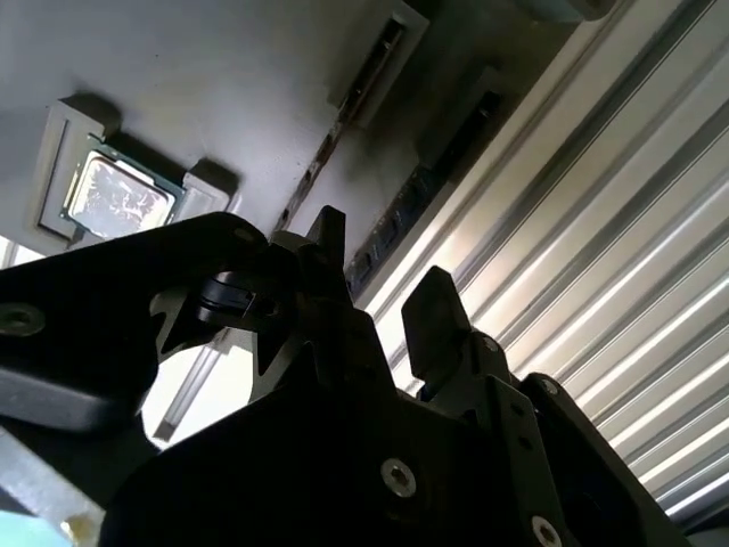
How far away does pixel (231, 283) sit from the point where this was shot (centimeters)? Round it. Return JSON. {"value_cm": 10}
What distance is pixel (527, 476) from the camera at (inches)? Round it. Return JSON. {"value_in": 3}
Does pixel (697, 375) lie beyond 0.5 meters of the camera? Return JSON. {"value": false}
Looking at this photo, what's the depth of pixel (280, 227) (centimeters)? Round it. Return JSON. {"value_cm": 18}
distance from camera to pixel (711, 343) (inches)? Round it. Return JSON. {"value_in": 9}
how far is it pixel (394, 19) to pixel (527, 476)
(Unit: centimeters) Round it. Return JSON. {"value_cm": 12}
